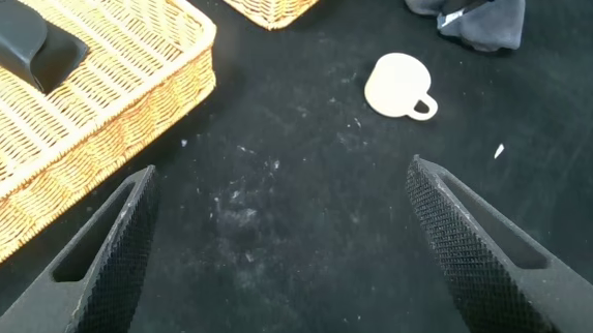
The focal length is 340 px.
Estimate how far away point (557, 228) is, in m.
0.31
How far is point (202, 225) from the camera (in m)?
0.29
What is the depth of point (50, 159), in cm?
23.4
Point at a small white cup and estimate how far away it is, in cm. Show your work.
Position in the image: (398, 85)
Edge pixels: (401, 53), (401, 116)
Apparent span = 116 - 53 = 63 px
Physical span ≈ 6.4 cm
Depth = focal length × physical span / apparent span = 340 × 6.4 / 63 = 34.5 cm
